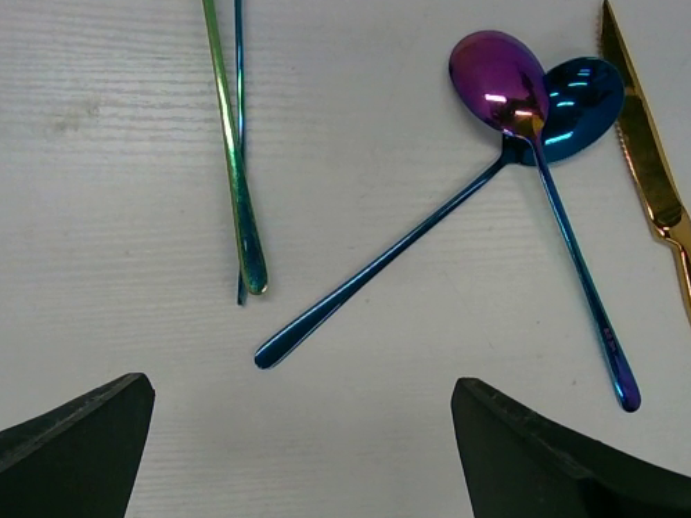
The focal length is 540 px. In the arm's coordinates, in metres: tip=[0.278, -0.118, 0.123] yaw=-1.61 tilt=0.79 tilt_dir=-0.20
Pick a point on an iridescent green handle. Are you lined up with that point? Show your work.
Iridescent green handle: pixel (233, 164)
Spot straight below the gripper: (273, 338)
Offset right in the picture: about -0.018 m
Offset up in the picture: about 0.078 m
Picture right, in the arm's axes = (cos(yaw), sin(yaw)) = (cos(-1.61), sin(-1.61)) = (-0.039, -0.999)
Picture up, in the arm's axes = (-sin(yaw), cos(yaw)) = (0.999, -0.039)
Move = offset right * picture right + offset up * picture up = -0.018 * (-0.039, -0.999) + 0.078 * (0.999, -0.039) = (0.079, 0.015) m
Target = tip + move = (0.278, -0.118) + (0.079, 0.015) = (0.357, -0.103) m
Distance to move = sqrt(0.079^2 + 0.015^2) = 0.080 m
Lined up (within 0.02 m)? 0.080 >= 0.02, so no
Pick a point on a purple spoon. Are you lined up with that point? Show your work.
Purple spoon: pixel (500, 71)
Spot straight below the gripper: (273, 338)
Offset right in the picture: about 0.098 m
Offset up in the picture: about 0.120 m
Picture right, in the arm's axes = (cos(yaw), sin(yaw)) = (cos(-1.61), sin(-1.61)) = (-0.039, -0.999)
Picture up, in the arm's axes = (-sin(yaw), cos(yaw)) = (0.999, -0.039)
Move = offset right * picture right + offset up * picture up = 0.098 * (-0.039, -0.999) + 0.120 * (0.999, -0.039) = (0.116, -0.103) m
Target = tip + move = (0.278, -0.118) + (0.116, -0.103) = (0.394, -0.221) m
Distance to move = sqrt(0.116^2 + (-0.103)^2) = 0.155 m
Lined up (within 0.02 m)? 0.155 >= 0.02, so no
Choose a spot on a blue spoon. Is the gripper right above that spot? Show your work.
Blue spoon: pixel (580, 96)
Spot straight below the gripper: (273, 338)
Offset right in the picture: about 0.133 m
Offset up in the picture: about 0.109 m
Picture right, in the arm's axes = (cos(yaw), sin(yaw)) = (cos(-1.61), sin(-1.61)) = (-0.039, -0.999)
Picture up, in the arm's axes = (-sin(yaw), cos(yaw)) = (0.999, -0.039)
Move = offset right * picture right + offset up * picture up = 0.133 * (-0.039, -0.999) + 0.109 * (0.999, -0.039) = (0.104, -0.137) m
Target = tip + move = (0.278, -0.118) + (0.104, -0.137) = (0.382, -0.255) m
Distance to move = sqrt(0.104^2 + (-0.137)^2) = 0.172 m
Lined up (within 0.02 m)? 0.172 >= 0.02, so no
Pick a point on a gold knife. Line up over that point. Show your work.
Gold knife: pixel (676, 223)
Spot straight below the gripper: (273, 338)
Offset right in the picture: about 0.204 m
Offset up in the picture: about 0.057 m
Picture right, in the arm's axes = (cos(yaw), sin(yaw)) = (cos(-1.61), sin(-1.61)) = (-0.039, -0.999)
Picture up, in the arm's axes = (-sin(yaw), cos(yaw)) = (0.999, -0.039)
Move = offset right * picture right + offset up * picture up = 0.204 * (-0.039, -0.999) + 0.057 * (0.999, -0.039) = (0.049, -0.206) m
Target = tip + move = (0.278, -0.118) + (0.049, -0.206) = (0.327, -0.324) m
Distance to move = sqrt(0.049^2 + (-0.206)^2) = 0.212 m
Already lined up (within 0.02 m)? 0.212 >= 0.02, so no
